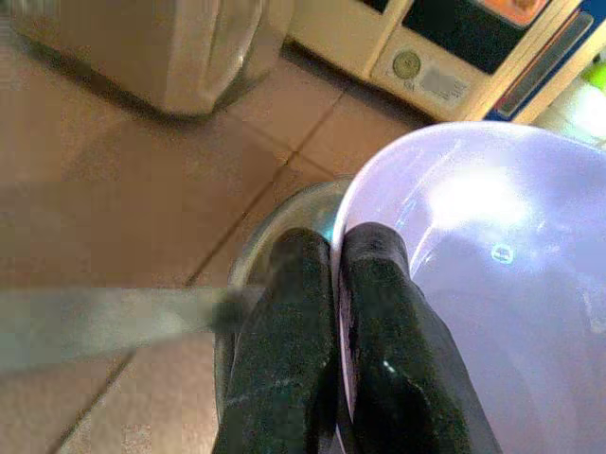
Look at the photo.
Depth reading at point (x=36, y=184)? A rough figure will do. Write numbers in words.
One hundred fifty-one millimetres
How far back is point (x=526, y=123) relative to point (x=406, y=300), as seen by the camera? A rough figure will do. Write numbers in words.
Two hundred seven millimetres
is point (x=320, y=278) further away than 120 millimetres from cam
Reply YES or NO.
NO
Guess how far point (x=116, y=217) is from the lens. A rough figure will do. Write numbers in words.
One hundred fifty-five millimetres
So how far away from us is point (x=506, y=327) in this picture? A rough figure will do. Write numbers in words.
One hundred fifty-four millimetres
